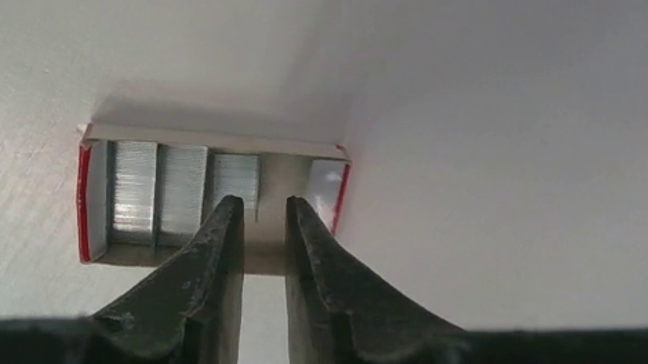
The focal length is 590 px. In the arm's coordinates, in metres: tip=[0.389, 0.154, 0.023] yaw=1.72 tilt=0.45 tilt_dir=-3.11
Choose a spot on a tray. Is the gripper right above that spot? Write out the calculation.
Tray: pixel (87, 200)
Going straight down, the gripper lands at: (259, 178)
Gap right in the image ≈ -0.045 m
Gap up in the image ≈ 0.000 m
Image right, in the arm's axes = (cos(yaw), sin(yaw)) = (cos(1.72), sin(1.72)) = (-0.149, 0.989)
Image up, in the arm's axes = (-sin(yaw), cos(yaw)) = (-0.989, -0.149)
Move = gap right × image right + gap up × image up = -0.045 × (-0.149, 0.989) + 0.000 × (-0.989, -0.149) = (0.007, -0.045) m
Goal = tip + move = (0.389, 0.154) + (0.007, -0.045) = (0.396, 0.109) m
Length of the move = √(0.007² + (-0.045)²) = 0.046 m
Lined up (within 0.02 m)? 0.046 ≥ 0.02, so no
